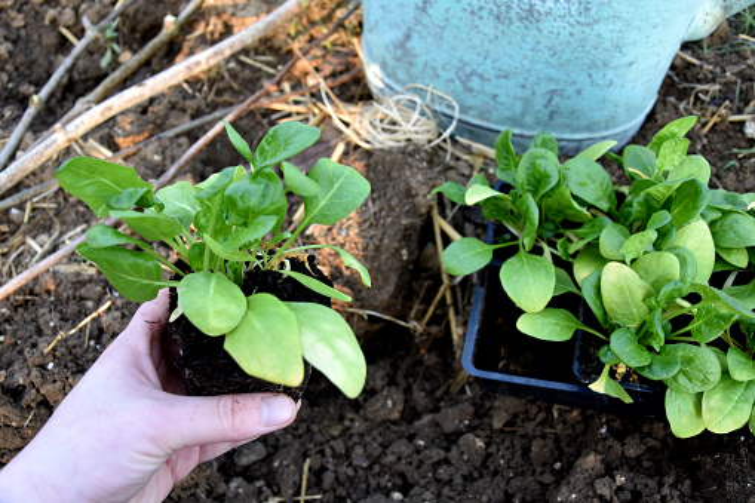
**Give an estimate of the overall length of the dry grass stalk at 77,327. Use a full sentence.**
Measured along its longest side, the dry grass stalk at 77,327 is about 53 mm.

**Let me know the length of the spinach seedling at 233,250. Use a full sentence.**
The estimated length of the spinach seedling at 233,250 is 165 mm.

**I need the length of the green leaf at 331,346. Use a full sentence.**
From one end to the other, the green leaf at 331,346 is roughly 48 mm.

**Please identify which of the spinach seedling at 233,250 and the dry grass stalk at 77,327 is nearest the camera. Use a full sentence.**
Between the spinach seedling at 233,250 and the dry grass stalk at 77,327, the lens is nearest to the spinach seedling.

